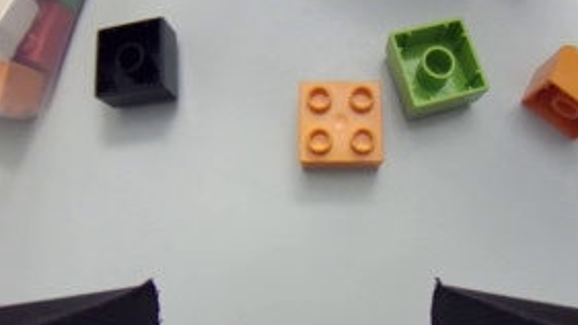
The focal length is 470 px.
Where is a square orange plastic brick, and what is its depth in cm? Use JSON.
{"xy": [338, 103], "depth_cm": 17.4}
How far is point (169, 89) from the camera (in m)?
0.187
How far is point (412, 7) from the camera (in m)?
0.196
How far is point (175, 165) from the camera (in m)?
0.197
